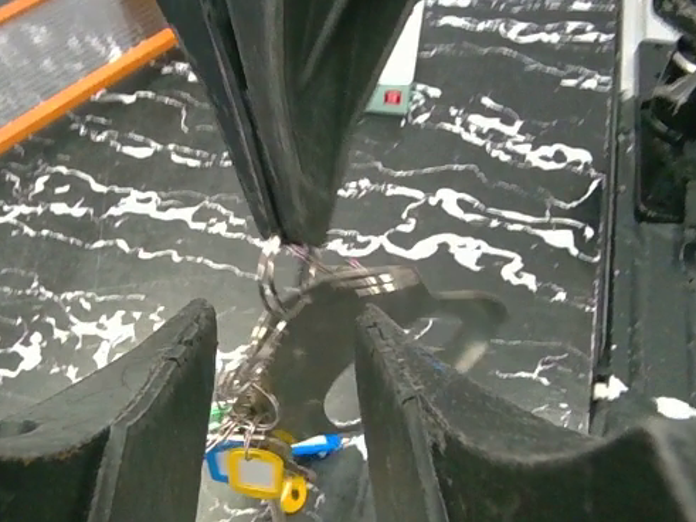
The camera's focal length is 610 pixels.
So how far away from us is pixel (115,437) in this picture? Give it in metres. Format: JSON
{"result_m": 0.067}
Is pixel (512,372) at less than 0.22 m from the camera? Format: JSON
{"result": false}
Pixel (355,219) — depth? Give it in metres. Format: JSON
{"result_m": 0.420}
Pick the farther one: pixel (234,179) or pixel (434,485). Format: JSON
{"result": "pixel (234,179)"}
